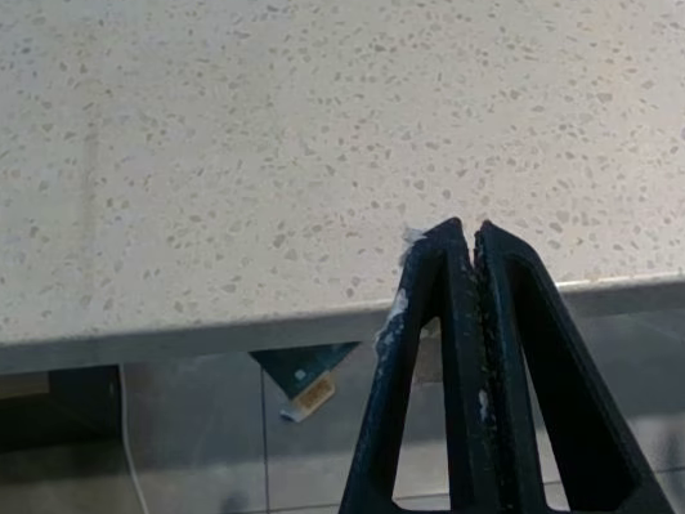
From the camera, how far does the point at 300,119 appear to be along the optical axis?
320 millimetres

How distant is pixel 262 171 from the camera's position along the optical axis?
1.024 ft

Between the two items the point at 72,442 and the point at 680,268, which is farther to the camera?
the point at 72,442

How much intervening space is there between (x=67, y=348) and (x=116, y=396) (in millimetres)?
841

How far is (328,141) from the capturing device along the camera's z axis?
31.6 centimetres

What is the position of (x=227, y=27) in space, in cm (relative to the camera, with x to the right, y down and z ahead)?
(-4.5, -9.0, 33.7)

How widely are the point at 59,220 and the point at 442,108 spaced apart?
0.147 meters

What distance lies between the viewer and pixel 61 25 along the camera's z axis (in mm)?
340

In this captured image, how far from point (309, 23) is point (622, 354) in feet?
2.919

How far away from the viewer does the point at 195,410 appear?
111.4 centimetres

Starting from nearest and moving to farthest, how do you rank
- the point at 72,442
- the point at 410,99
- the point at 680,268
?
the point at 680,268 < the point at 410,99 < the point at 72,442

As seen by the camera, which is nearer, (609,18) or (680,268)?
(680,268)

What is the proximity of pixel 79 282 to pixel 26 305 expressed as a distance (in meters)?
0.019

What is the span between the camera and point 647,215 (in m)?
0.299

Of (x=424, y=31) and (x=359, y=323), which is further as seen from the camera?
(x=424, y=31)

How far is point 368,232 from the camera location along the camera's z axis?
0.301 meters

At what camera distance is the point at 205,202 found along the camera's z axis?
1.013 feet

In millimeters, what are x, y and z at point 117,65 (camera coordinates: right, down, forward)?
(-86, -74, 332)

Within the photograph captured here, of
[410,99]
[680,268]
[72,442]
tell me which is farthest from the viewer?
[72,442]

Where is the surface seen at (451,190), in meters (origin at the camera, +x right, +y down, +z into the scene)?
(0.040, -0.024, 0.306)

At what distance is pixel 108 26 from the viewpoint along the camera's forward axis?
339mm

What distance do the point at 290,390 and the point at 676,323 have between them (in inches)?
20.94

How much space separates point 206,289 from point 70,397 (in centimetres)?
72.4
